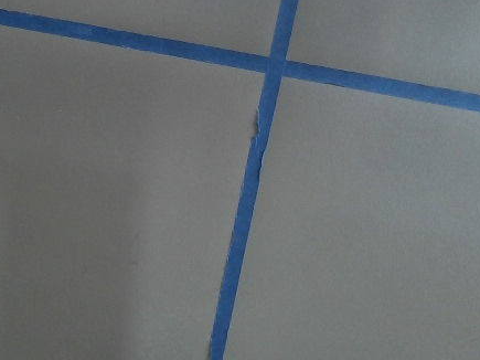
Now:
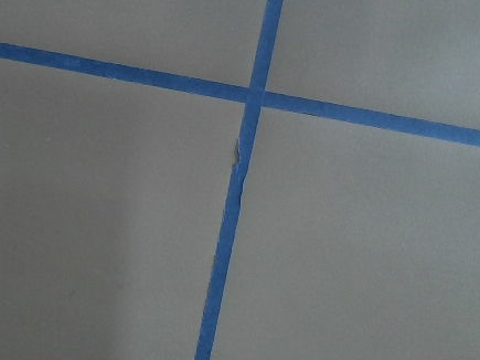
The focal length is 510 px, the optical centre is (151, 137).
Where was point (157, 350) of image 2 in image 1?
[172, 329]
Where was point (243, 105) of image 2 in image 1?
[263, 75]
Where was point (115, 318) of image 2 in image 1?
[129, 296]
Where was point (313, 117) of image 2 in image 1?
[337, 87]
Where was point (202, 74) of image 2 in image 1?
[220, 43]
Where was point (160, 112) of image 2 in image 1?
[176, 82]
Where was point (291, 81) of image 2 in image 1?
[314, 49]
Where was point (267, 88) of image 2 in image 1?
[288, 57]
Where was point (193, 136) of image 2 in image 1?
[210, 107]
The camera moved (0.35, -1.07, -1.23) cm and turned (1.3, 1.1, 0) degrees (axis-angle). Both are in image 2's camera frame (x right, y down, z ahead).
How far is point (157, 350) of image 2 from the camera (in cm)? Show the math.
Same point in image 1: (172, 329)
Lens distortion: small
Without the rotation = (172, 329) rotated by (-1.3, -1.1, 0) degrees = (162, 342)
Shift in y = 342 − 350 = -8 px, too small to triangulate
Depth by eye ≈ 33.7 cm
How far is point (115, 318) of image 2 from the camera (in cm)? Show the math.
Same point in image 1: (129, 296)
Lens distortion: small
Without the rotation = (129, 296) rotated by (-1.3, -1.1, 0) degrees = (119, 309)
Shift in y = 309 − 318 = -9 px, too small to triangulate
Depth by eye ≈ 33.8 cm
